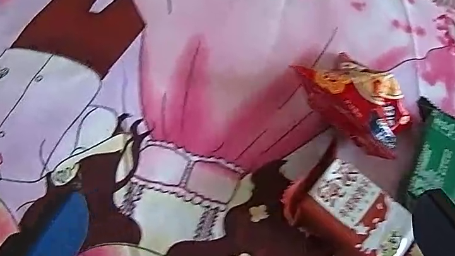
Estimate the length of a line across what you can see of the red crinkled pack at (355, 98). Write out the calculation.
True span ≈ 3.9 cm
Endpoints: (334, 128), (375, 72)
Span in pixels = √((375 - 334)² + (128 - 72)²) = 69 px
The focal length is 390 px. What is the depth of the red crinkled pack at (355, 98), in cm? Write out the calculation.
Depth = focal length · true span / span in pixels = 390 · 3.9 / 69 = 22.0 cm
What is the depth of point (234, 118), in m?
0.237
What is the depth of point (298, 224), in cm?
19.7
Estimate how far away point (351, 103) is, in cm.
20.4
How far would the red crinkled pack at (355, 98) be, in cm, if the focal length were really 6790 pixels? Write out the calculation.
Depth = focal length · true span / span in pixels = 6790 · 3.9 / 69 = 383.8 cm
